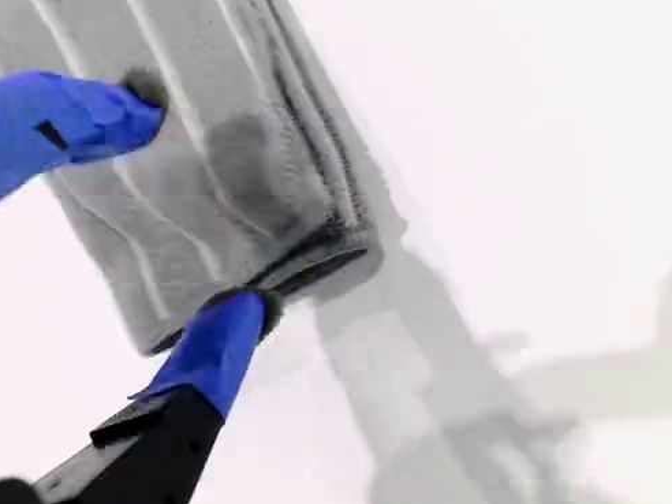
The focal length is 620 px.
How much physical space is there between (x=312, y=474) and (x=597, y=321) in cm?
9.6

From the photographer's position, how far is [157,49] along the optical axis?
0.17m

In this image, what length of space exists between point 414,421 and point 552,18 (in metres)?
0.11

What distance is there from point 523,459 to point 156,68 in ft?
0.47

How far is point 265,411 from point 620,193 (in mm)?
119

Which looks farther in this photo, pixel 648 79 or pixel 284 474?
pixel 284 474

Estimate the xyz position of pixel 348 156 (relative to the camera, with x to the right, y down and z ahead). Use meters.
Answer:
(0.003, -0.025, 0.163)

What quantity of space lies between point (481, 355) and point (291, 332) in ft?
0.18

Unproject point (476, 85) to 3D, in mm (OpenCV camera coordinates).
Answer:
(34, -41, 152)

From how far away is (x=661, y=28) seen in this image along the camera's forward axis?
0.13 metres

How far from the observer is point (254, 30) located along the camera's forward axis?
0.16 m

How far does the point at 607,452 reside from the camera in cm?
15.0

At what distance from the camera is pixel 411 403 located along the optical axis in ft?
0.56

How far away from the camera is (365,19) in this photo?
6.28 inches

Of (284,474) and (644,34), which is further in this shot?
(284,474)

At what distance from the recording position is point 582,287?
14.6 cm

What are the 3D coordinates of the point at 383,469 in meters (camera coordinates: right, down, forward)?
(0.013, 0.062, 0.178)

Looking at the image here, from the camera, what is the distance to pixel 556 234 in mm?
146

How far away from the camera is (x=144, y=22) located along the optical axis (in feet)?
0.56

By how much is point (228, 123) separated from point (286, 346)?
6.8 centimetres
